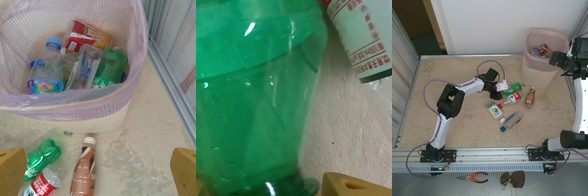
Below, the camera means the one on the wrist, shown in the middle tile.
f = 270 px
measured depth of the spot at <301, 83> - 69 mm
the green bottle at <224, 96> camera depth - 59 mm
lens-to-spot at <367, 174> distance - 109 mm
estimated 3D distance, the spot at <364, 186> to the green bottle at <224, 96> - 49 mm
camera depth of the spot at <267, 162> - 67 mm
Distance (the spot at <309, 192>, the spot at <367, 174>) - 45 mm
